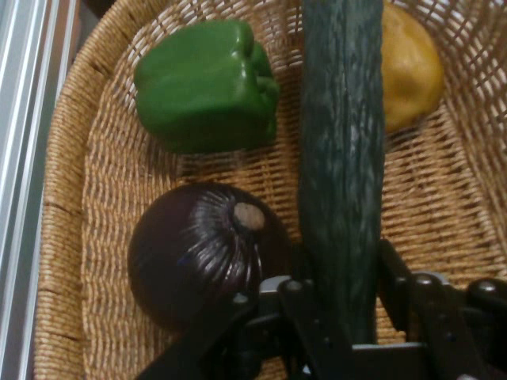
Could you work out how the green bell pepper at <207, 99> must move to reach the cucumber at <342, 111>, in terms of the camera's left/right, up/down and forward/back?
[A] 6 cm right / 2 cm up / 10 cm back [B] 6 cm left / 2 cm up / 10 cm back [C] 6 cm right / 2 cm down / 10 cm back [D] 6 cm left / 2 cm down / 10 cm back
-> [C] 6 cm right / 2 cm down / 10 cm back
Is the width of the green bell pepper under 10 cm?
[A] Yes [B] No
-> [A] Yes
